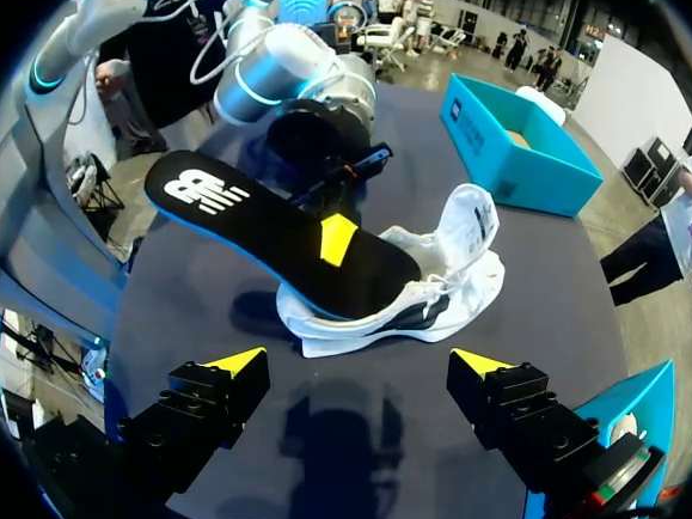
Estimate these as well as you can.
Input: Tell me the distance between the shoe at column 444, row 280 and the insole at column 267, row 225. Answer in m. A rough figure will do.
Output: 0.17 m
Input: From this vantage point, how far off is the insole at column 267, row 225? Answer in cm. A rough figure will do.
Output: 17 cm
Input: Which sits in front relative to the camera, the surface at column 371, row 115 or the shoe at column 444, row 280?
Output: the shoe at column 444, row 280
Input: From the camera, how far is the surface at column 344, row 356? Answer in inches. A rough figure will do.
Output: 11 in
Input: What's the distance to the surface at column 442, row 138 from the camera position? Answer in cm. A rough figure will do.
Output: 54 cm
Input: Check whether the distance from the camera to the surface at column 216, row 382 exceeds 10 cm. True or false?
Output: false
